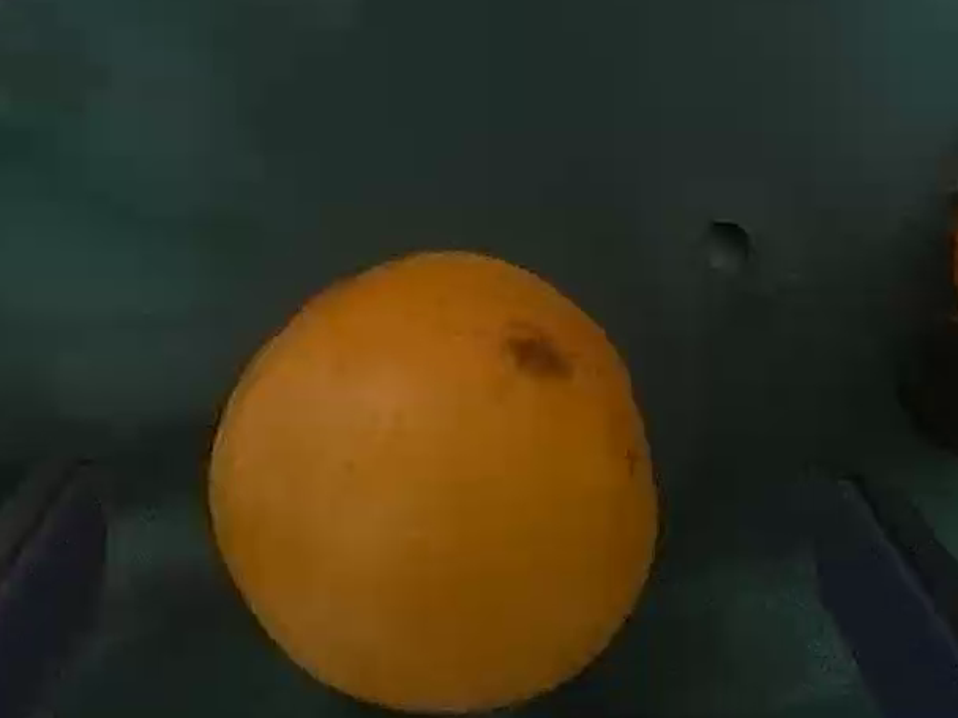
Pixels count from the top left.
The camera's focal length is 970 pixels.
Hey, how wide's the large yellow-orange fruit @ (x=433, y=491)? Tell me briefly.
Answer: Roughly 4.8 cm.
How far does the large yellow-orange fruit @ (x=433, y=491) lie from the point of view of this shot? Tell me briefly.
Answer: Close to 9.2 cm.
